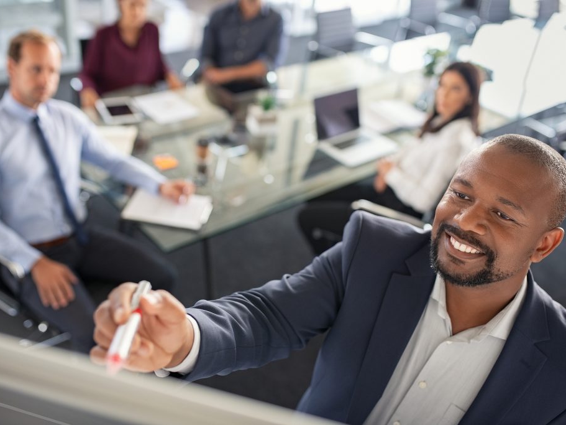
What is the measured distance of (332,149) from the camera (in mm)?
2881

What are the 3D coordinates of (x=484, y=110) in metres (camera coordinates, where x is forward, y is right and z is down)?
(1.76, 0.66, -0.33)

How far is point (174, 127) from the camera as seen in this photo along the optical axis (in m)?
2.87

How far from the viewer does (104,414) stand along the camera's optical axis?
337 mm

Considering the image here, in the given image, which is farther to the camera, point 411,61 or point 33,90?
point 411,61

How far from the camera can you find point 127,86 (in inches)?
132

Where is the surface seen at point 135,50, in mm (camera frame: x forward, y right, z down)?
(3264, -910, -994)

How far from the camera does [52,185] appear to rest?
2.18 m

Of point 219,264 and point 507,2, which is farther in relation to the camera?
point 219,264

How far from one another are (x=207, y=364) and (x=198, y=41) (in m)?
5.47

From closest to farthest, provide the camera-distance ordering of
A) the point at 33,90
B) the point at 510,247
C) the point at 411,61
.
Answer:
the point at 510,247
the point at 33,90
the point at 411,61

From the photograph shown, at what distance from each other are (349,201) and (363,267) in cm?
163

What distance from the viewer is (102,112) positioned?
2.89m

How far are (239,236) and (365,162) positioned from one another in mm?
1007

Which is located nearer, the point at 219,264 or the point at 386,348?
the point at 386,348

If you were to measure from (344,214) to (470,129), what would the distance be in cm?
68

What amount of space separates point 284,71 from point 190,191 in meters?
1.74

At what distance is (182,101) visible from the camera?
10.3 ft

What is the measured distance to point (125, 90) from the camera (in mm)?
3183

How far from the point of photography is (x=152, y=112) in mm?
2963

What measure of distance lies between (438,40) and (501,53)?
2429mm

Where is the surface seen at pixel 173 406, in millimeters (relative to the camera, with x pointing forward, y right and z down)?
(341, -71, 124)

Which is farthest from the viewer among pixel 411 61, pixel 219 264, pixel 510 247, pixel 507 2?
pixel 411 61
